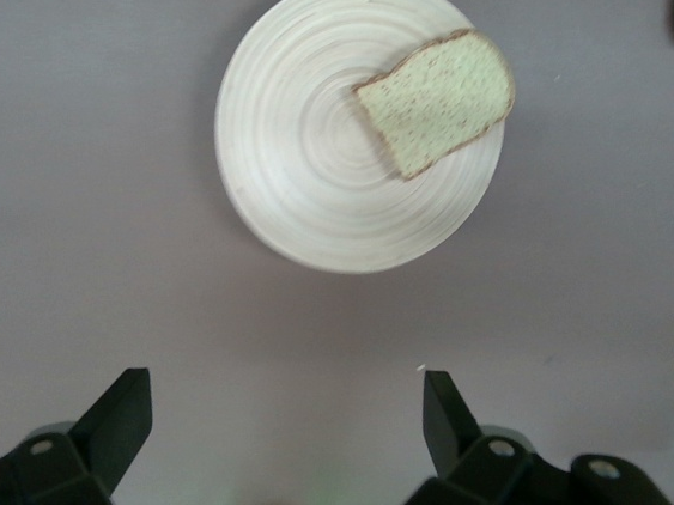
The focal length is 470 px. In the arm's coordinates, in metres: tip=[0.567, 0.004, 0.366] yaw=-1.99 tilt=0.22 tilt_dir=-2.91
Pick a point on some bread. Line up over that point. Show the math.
Bread: pixel (449, 91)
Where the gripper would land: (263, 199)
Gap right in the image ≈ 0.191 m
Gap up in the image ≈ 0.108 m
Image right, in the arm's axes = (cos(yaw), sin(yaw)) = (cos(-1.99), sin(-1.99)) = (-0.407, -0.913)
Image up, in the arm's axes = (-sin(yaw), cos(yaw)) = (0.913, -0.407)
Move = gap right × image right + gap up × image up = 0.191 × (-0.407, -0.913) + 0.108 × (0.913, -0.407) = (0.021, -0.218) m
Goal = tip + move = (0.567, 0.004) + (0.021, -0.218) = (0.588, -0.214) m
Distance to move = √(0.021² + (-0.218)²) = 0.219 m
Already lined up (within 0.02 m)? 0.219 ≥ 0.02, so no
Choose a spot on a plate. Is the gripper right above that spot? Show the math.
Plate: pixel (314, 184)
Where the gripper would land: (263, 199)
Gap right in the image ≈ 0.057 m
Gap up in the image ≈ 0.011 m
Image right, in the arm's axes = (cos(yaw), sin(yaw)) = (cos(-1.99), sin(-1.99)) = (-0.407, -0.913)
Image up, in the arm's axes = (-sin(yaw), cos(yaw)) = (0.913, -0.407)
Move = gap right × image right + gap up × image up = 0.057 × (-0.407, -0.913) + 0.011 × (0.913, -0.407) = (-0.013, -0.057) m
Goal = tip + move = (0.567, 0.004) + (-0.013, -0.057) = (0.554, -0.053) m
Distance to move = √((-0.013)² + (-0.057)²) = 0.058 m
Lined up (within 0.02 m)? 0.058 ≥ 0.02, so no
